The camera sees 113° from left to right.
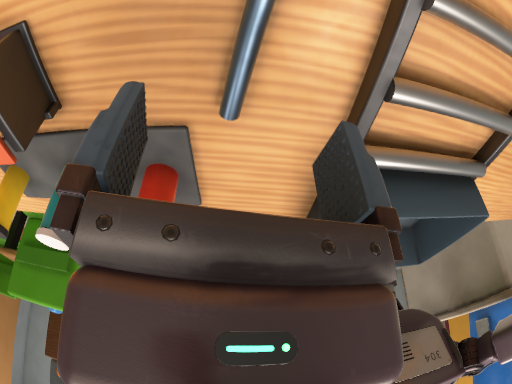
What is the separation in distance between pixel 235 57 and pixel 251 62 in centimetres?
1.2

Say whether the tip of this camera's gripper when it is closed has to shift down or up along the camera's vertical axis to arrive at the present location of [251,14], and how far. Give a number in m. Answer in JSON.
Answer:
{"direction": "up", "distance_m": 0.077}

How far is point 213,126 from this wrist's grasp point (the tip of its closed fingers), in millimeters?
118

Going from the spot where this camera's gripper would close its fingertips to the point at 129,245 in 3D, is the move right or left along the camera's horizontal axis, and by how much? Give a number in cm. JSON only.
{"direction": "left", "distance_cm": 2.2}

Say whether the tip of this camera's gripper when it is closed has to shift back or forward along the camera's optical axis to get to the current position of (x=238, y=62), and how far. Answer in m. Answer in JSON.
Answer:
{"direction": "forward", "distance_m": 0.037}

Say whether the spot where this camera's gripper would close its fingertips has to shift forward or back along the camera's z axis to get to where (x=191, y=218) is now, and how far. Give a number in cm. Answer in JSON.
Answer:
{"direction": "back", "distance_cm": 6.2}

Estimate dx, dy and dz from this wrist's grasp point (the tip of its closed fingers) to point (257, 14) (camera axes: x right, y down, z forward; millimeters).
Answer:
(9, -76, 7)

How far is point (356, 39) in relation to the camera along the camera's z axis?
0.527ft

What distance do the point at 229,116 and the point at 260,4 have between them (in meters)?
0.095

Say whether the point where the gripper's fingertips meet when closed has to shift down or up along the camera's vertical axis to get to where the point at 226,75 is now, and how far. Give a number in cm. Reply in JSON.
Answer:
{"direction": "up", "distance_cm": 6.0}

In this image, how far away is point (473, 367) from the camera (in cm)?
43.2

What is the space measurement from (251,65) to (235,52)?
1.5cm

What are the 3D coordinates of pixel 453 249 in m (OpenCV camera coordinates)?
(0.779, 0.227, 0.803)

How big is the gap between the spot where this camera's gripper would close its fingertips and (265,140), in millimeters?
129

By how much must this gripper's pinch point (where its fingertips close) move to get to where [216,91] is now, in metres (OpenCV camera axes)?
(-0.025, -0.051, 0.077)

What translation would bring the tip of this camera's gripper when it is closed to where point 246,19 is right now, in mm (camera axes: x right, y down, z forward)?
(2, -76, 12)

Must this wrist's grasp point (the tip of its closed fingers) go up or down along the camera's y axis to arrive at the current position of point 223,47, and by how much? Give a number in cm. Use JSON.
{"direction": "up", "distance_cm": 7.4}

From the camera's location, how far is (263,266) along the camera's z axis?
63 mm

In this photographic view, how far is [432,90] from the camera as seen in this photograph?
0.165 meters

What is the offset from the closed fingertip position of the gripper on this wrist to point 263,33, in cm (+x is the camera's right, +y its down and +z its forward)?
(1.3, -7.1, 2.2)
